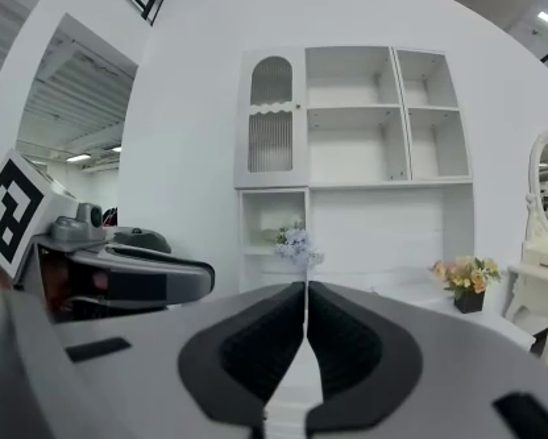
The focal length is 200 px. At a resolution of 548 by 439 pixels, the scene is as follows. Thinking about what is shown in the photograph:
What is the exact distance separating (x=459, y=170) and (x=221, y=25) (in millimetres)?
1748

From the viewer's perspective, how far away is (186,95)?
1.124 m

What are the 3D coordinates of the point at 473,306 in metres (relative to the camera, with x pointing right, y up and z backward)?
(0.728, -0.371, -0.514)

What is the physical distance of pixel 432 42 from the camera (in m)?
0.683

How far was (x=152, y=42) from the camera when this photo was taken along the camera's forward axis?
1.217 m

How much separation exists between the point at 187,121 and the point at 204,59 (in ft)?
1.510

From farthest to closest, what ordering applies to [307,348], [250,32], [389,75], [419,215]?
[250,32]
[419,215]
[389,75]
[307,348]

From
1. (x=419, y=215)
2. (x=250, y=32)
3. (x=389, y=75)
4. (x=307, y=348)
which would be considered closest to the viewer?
(x=307, y=348)

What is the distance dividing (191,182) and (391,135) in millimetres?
1115

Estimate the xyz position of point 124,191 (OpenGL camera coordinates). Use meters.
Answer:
(-1.110, 0.166, -1.327)

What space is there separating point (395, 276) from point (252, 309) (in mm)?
1062

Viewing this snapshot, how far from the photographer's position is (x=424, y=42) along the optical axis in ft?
2.291

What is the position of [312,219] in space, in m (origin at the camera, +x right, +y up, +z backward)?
(0.195, -0.002, -0.992)

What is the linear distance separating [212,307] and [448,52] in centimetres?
161.7

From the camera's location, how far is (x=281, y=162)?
751mm

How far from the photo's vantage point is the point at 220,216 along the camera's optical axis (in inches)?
43.82

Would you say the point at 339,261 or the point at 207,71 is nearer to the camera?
the point at 339,261

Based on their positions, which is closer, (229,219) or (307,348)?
(307,348)

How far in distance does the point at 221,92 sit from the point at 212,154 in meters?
0.391

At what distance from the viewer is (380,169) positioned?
884 mm

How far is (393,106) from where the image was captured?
2.050 feet

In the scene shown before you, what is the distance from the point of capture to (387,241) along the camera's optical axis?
2.976ft

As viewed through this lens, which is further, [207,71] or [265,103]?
[207,71]
